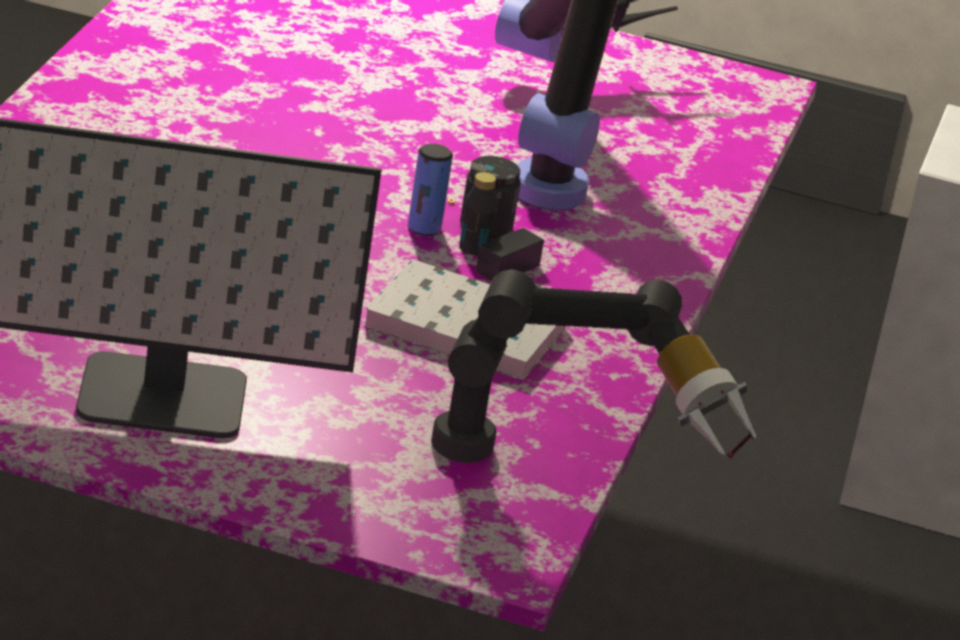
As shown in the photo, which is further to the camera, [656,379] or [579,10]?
[579,10]

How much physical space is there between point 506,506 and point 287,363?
35.6 centimetres

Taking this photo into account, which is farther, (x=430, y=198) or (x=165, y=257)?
(x=430, y=198)

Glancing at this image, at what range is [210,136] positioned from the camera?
15.988 feet

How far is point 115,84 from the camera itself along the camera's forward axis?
497.9 centimetres

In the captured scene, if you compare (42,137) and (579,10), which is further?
(579,10)

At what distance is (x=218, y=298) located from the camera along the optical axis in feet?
13.54

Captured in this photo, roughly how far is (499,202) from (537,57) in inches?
19.46

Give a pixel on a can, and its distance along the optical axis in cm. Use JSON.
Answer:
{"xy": [430, 189], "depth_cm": 465.3}

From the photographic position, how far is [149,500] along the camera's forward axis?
4013 millimetres

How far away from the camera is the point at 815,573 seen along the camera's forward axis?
18.822ft

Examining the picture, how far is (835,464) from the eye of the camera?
19.912 ft

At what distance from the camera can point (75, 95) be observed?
492.7 centimetres

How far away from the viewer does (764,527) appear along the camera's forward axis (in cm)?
584.4

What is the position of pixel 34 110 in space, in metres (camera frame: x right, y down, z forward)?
(-0.696, -0.327, 4.865)

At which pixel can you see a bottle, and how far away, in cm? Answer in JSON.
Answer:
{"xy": [479, 214], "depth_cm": 463.0}

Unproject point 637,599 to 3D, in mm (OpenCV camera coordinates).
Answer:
(283, 502, 5587)

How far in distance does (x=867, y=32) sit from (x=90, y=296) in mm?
3076

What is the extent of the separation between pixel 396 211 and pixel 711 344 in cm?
176.8
